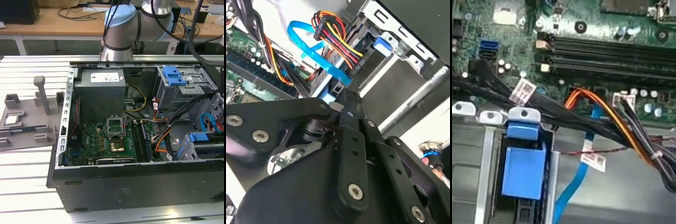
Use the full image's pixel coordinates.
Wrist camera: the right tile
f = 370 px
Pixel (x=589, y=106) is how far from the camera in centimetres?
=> Around 32.6 centimetres.
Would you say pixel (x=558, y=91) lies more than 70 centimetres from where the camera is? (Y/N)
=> N
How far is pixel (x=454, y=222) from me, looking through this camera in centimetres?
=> It's roughly 34.2 centimetres from the lens.
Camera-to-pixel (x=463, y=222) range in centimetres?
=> Pixel (x=463, y=222) sits about 34.3 centimetres away.
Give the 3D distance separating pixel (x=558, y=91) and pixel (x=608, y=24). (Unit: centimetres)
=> roughly 7.8 centimetres
